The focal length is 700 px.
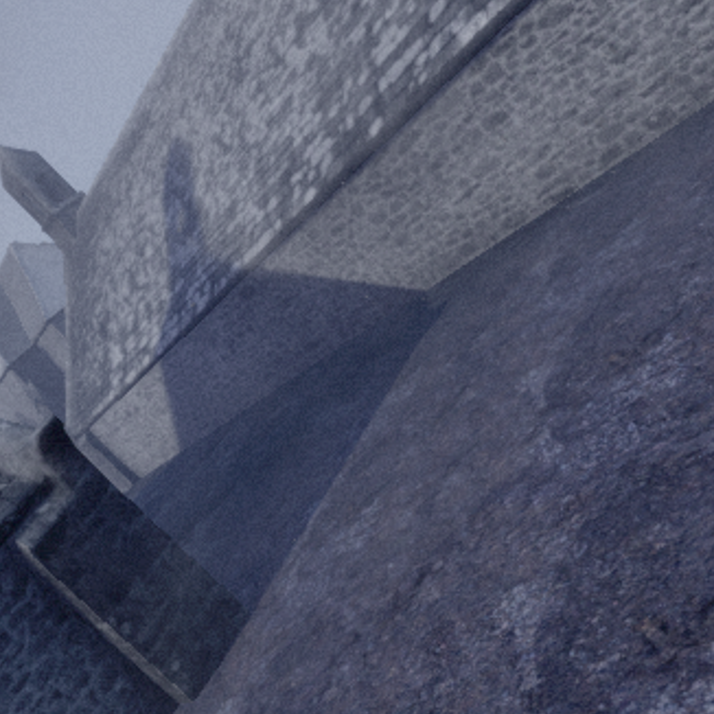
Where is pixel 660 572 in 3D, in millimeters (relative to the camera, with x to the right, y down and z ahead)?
(1736, 1299, 4447)

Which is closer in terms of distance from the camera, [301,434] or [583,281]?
[583,281]

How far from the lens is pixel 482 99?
40.6ft

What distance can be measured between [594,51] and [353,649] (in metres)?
9.31

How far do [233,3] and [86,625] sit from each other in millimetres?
16679

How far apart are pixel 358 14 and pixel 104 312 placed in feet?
45.7

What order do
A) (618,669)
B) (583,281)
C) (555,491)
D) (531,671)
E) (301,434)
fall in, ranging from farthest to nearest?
(301,434) → (583,281) → (555,491) → (531,671) → (618,669)

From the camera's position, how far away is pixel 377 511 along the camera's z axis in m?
7.89

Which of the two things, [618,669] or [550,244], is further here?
[550,244]

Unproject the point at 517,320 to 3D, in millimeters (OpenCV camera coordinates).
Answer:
(1953, -402, 9671)

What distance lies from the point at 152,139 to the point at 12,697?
19.0 m

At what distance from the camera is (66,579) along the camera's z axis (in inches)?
268

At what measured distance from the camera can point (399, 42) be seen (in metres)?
13.1

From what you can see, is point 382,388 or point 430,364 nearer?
point 430,364

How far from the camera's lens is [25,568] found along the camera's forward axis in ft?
22.5

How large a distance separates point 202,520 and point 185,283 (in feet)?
25.6

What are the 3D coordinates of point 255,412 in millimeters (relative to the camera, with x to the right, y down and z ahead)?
(-2756, 1512, 18312)

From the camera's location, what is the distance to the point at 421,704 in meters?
4.80

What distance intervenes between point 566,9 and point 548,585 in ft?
29.7

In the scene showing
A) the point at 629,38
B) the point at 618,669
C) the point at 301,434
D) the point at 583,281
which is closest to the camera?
the point at 618,669

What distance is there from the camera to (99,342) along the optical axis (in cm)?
2393

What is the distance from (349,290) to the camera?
15.8m

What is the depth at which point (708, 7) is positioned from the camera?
10655mm
